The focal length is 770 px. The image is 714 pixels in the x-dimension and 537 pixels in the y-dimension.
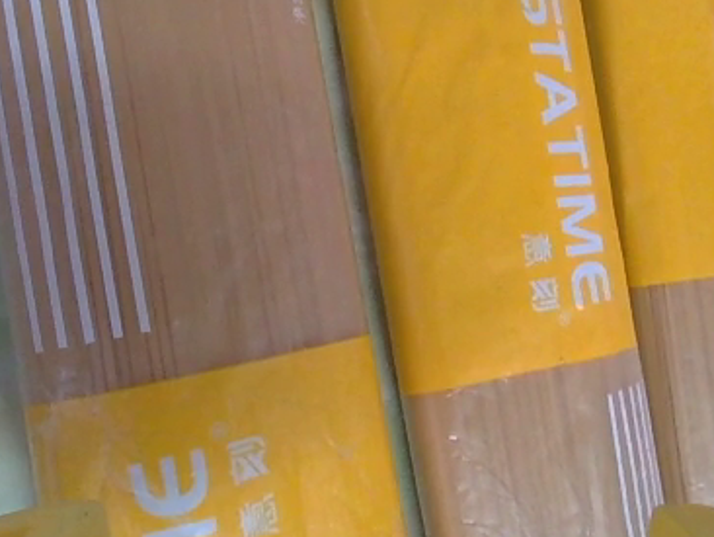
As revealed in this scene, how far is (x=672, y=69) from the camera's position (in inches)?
10.03

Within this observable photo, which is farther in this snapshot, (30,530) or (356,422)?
(356,422)

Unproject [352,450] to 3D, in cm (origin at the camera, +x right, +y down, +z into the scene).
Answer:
(-0.1, 4.4, 18.6)

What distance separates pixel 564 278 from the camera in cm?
21.8

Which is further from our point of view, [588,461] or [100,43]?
[588,461]

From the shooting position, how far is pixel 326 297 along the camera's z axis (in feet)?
0.620

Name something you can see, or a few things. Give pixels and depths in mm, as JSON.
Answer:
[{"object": "yellow packs", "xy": [496, 217], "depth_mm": 212}]

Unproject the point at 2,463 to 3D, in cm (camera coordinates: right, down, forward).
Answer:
(-7.8, 4.3, 17.0)

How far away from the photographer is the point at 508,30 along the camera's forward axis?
220 mm

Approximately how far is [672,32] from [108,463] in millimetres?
221

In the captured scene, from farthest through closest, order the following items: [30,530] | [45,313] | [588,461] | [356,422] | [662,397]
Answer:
[662,397], [588,461], [356,422], [45,313], [30,530]

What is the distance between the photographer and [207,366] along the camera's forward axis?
168mm

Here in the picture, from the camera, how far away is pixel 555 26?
8.93 inches

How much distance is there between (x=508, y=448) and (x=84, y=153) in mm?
131

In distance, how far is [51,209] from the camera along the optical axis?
0.528 feet

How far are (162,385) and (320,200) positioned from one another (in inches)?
2.38

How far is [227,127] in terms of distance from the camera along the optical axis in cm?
17.8

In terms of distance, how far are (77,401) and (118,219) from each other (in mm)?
39
